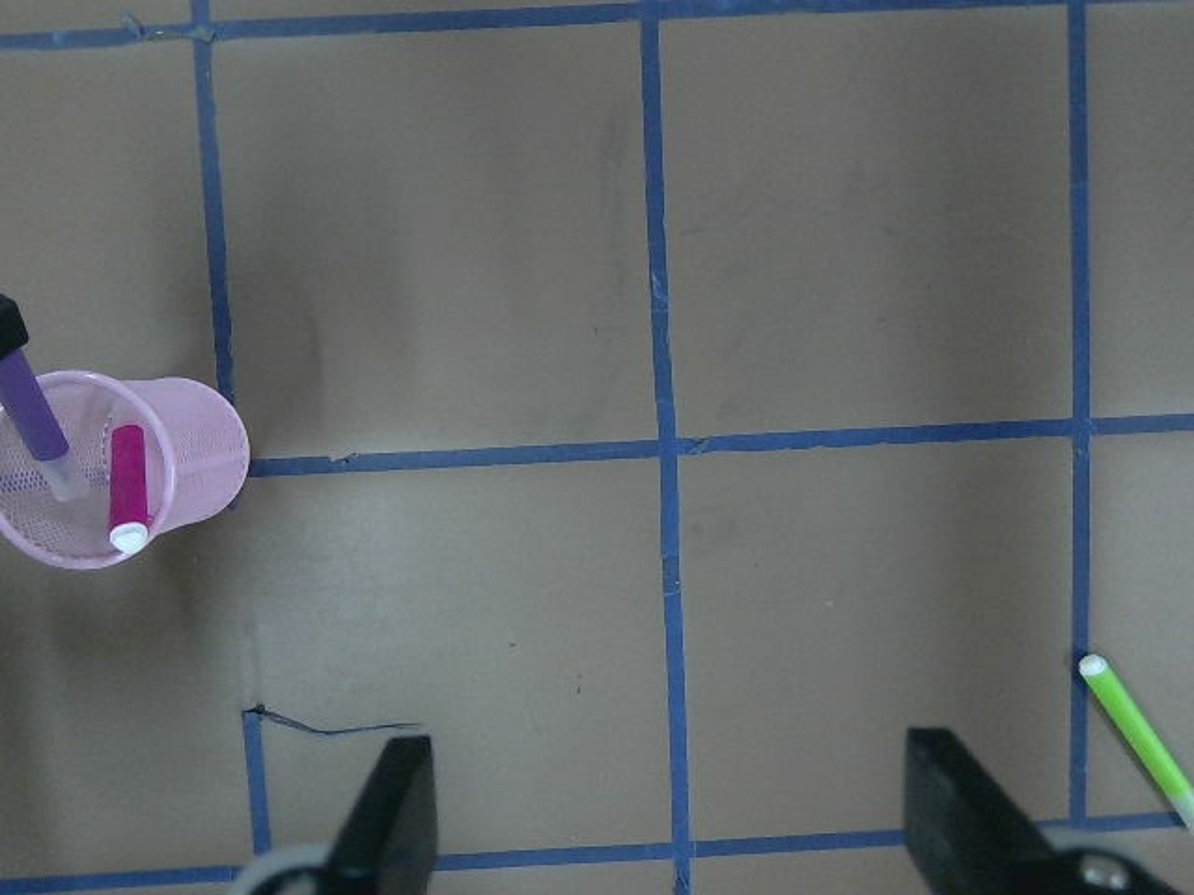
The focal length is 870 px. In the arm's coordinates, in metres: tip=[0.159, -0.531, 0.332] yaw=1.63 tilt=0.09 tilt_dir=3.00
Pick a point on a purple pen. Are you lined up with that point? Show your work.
Purple pen: pixel (23, 399)
Going straight down, the gripper lands at: (613, 536)
Error right in the image ~ -0.251 m
Error up in the image ~ 0.079 m
Image right, in the arm's axes = (cos(yaw), sin(yaw)) = (cos(1.63), sin(1.63)) = (-0.059, 0.998)
Image up, in the arm's axes = (-sin(yaw), cos(yaw)) = (-0.998, -0.059)
Move = error right * image right + error up * image up = -0.251 * (-0.059, 0.998) + 0.079 * (-0.998, -0.059) = (-0.064, -0.255) m
New position = tip + move = (0.159, -0.531) + (-0.064, -0.255) = (0.095, -0.786) m
Distance to move = sqrt((-0.064)**2 + (-0.255)**2) = 0.263 m
Lined up (within 0.02 m)? 0.263 >= 0.02, so no
